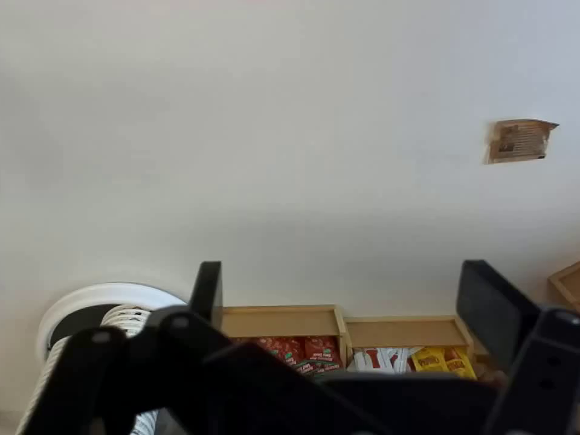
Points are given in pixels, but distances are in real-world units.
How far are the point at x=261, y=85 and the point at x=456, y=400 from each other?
38.0 cm
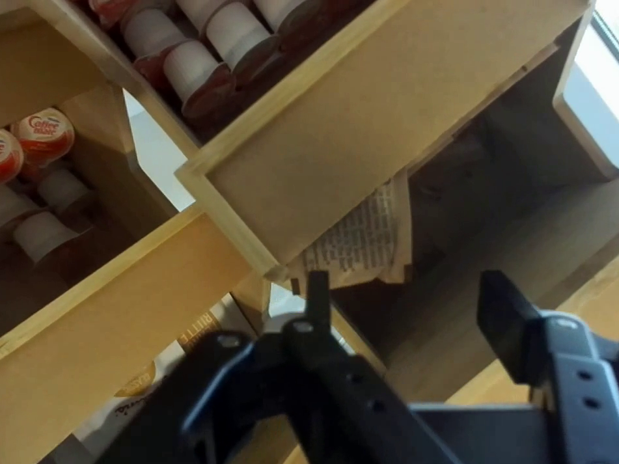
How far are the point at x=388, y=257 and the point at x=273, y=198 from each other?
5.0 cm
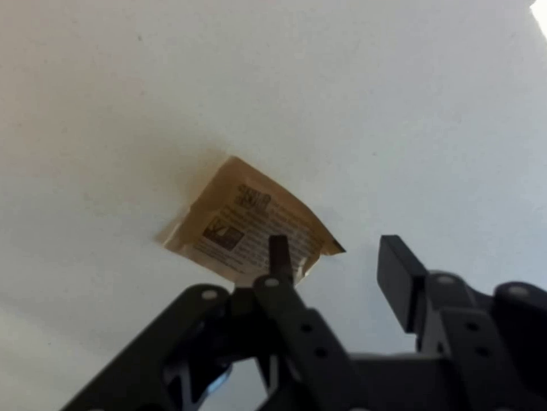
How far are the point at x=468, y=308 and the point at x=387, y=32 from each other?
9.5 cm
